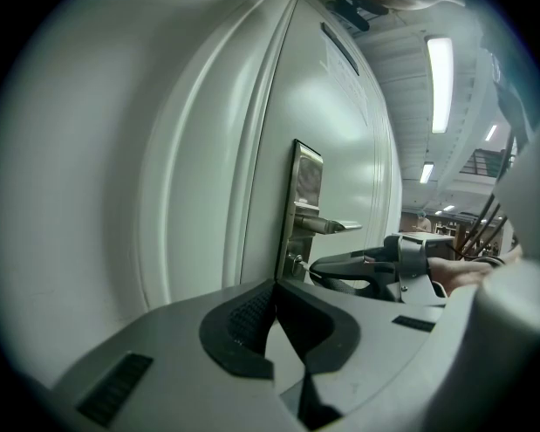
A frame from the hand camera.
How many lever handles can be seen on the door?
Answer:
Just one
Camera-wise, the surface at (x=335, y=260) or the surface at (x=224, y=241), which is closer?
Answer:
the surface at (x=224, y=241)
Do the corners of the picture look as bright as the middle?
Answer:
No, they're much darker
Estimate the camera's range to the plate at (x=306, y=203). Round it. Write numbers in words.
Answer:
twenty centimetres
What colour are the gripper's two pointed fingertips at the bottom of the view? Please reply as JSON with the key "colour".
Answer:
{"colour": "black"}
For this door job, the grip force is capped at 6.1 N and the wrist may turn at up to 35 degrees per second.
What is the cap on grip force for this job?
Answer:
The grip force is capped at 6.1 N.
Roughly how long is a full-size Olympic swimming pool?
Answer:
50 metres
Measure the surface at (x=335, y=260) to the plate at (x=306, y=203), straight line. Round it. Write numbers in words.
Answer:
nine centimetres
